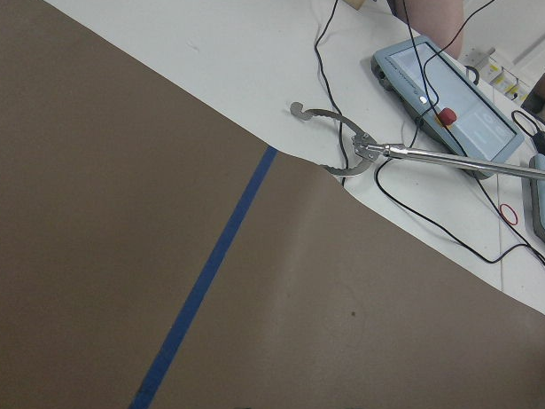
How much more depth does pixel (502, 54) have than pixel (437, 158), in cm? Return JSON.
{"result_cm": 151.0}
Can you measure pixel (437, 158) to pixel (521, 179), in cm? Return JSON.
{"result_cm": 28.7}
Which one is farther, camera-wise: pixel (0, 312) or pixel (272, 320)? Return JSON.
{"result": "pixel (272, 320)"}
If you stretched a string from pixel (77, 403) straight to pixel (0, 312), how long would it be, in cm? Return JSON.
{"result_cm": 6.8}
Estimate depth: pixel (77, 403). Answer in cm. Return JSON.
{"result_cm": 22.6}
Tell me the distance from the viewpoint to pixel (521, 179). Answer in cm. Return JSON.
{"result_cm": 81.5}
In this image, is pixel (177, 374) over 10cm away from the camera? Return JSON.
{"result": true}
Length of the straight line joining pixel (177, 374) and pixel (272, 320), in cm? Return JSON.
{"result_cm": 7.9}
